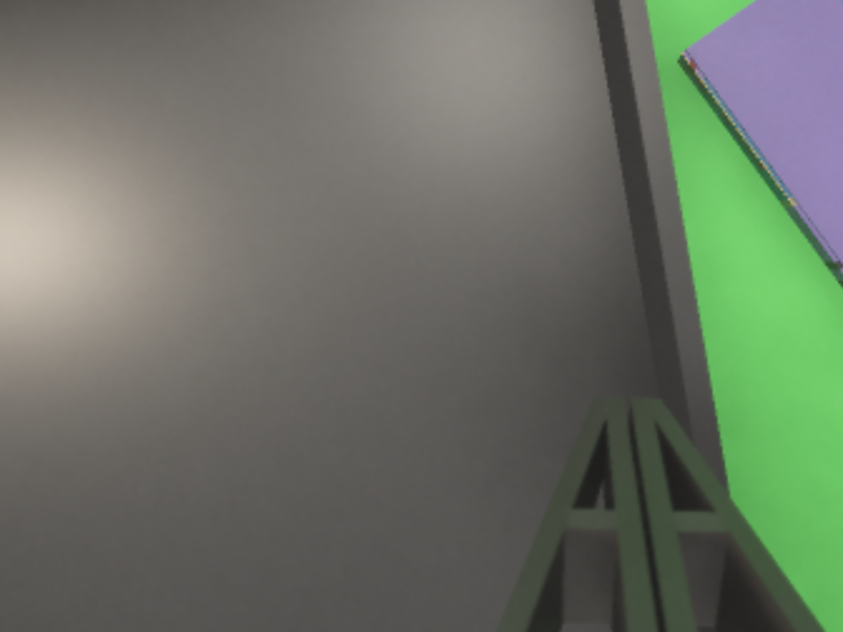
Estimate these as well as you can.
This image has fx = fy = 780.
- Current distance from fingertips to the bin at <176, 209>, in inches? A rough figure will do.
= 5
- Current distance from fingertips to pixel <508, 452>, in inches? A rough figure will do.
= 4
